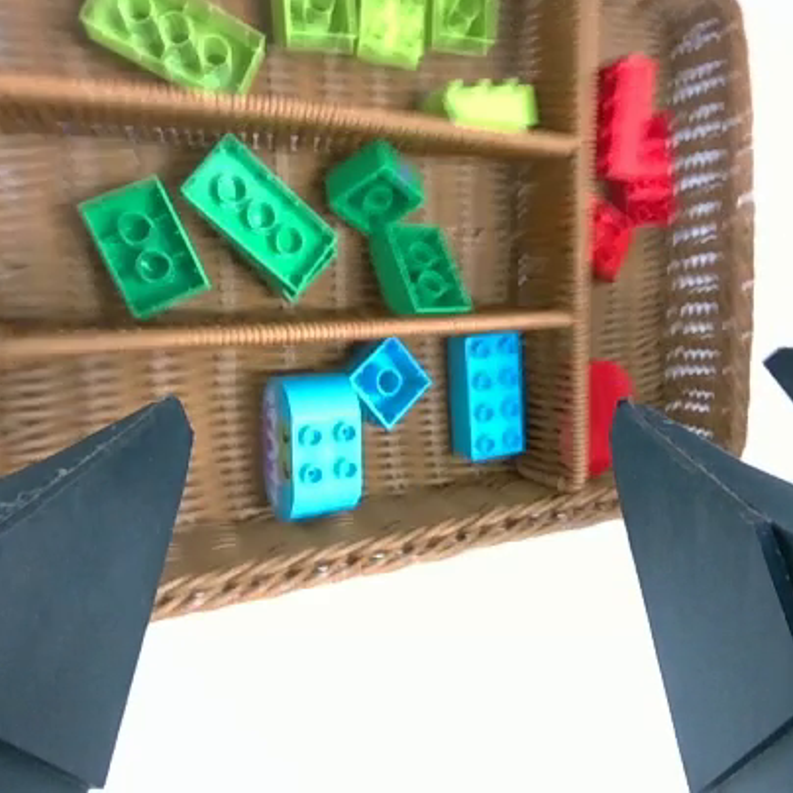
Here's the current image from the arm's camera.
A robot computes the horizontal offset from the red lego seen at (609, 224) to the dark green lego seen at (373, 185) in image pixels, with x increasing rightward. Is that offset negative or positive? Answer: negative
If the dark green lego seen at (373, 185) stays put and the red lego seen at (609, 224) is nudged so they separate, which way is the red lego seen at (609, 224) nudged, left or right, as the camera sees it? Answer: right
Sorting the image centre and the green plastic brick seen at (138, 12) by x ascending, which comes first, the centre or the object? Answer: the object
